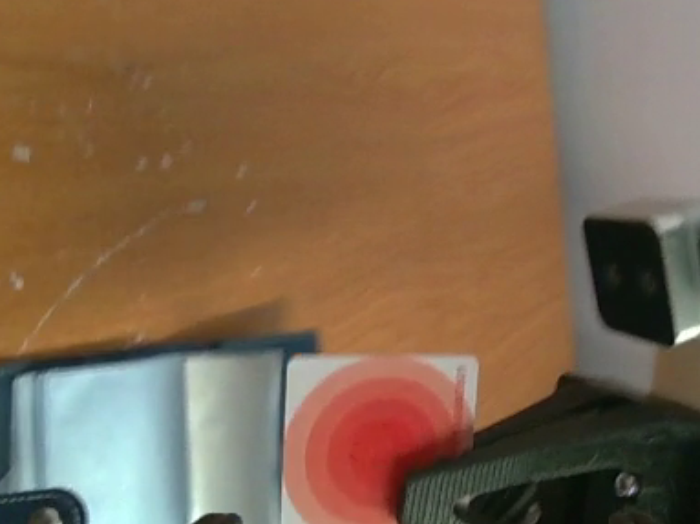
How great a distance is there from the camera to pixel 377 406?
193 mm

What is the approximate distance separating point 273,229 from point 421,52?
0.20 metres

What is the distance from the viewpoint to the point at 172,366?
0.31 metres

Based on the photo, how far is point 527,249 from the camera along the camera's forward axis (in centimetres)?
63.2

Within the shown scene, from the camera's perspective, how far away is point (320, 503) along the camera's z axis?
191 mm

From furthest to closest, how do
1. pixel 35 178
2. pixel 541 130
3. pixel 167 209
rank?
pixel 541 130
pixel 167 209
pixel 35 178

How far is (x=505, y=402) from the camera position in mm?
590

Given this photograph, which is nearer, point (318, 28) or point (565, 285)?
point (318, 28)

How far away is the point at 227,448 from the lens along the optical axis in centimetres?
31.6

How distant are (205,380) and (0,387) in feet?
0.28

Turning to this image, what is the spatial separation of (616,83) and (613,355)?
284 millimetres

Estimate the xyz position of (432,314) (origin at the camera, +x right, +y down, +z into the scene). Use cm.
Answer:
(5.8, 3.7, 50.0)

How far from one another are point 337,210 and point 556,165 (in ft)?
1.16

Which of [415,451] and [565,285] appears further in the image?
[565,285]

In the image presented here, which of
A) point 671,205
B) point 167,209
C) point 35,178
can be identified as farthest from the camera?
point 167,209

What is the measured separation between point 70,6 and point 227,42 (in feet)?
0.27

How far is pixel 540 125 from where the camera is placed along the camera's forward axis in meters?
0.66

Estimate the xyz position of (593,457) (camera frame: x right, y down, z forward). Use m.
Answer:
(0.067, 0.054, 0.191)

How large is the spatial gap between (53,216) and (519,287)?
430 millimetres

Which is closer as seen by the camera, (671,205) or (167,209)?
(671,205)

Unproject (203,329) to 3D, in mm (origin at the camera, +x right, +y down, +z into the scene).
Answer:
(-67, 32, 337)

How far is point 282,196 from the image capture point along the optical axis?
38.2 cm

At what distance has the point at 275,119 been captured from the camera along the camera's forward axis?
37.9 centimetres
